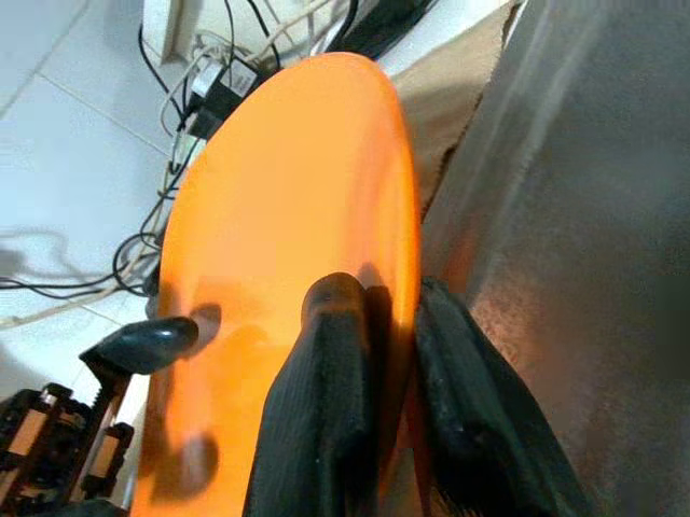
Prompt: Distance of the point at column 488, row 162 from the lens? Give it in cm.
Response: The depth is 16.2 centimetres.

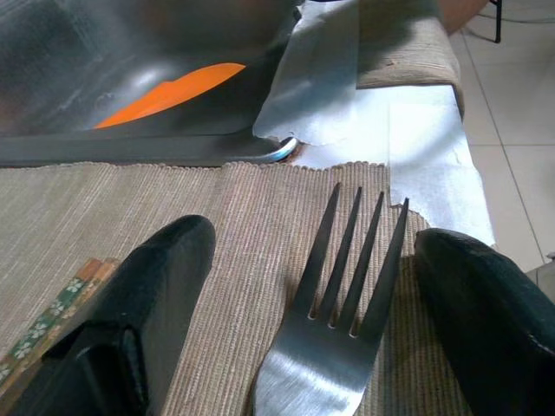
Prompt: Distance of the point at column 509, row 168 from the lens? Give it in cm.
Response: The depth is 105.7 centimetres.

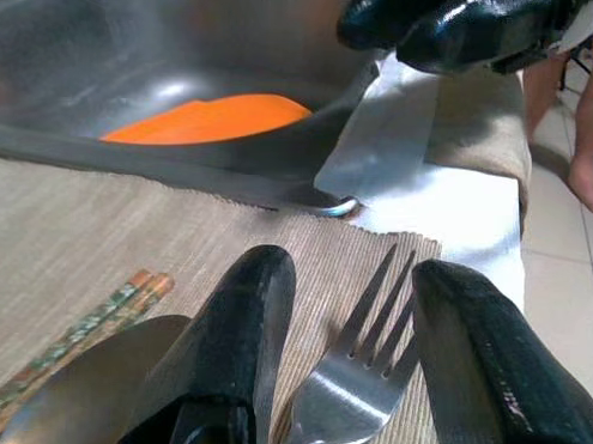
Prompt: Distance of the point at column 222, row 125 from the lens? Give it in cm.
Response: The depth is 52.6 centimetres.

